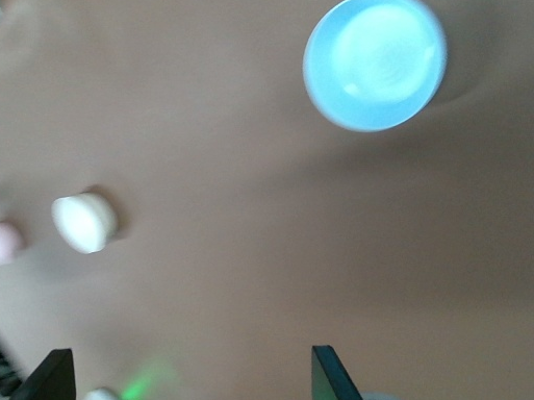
The approach depth from the fingertips to the blue bowl at (x=376, y=51) is about 24.3 centimetres.
The horizontal and vertical correction to target the blue bowl at (x=376, y=51) is 16.3 centimetres to the right and 18.2 centimetres up.
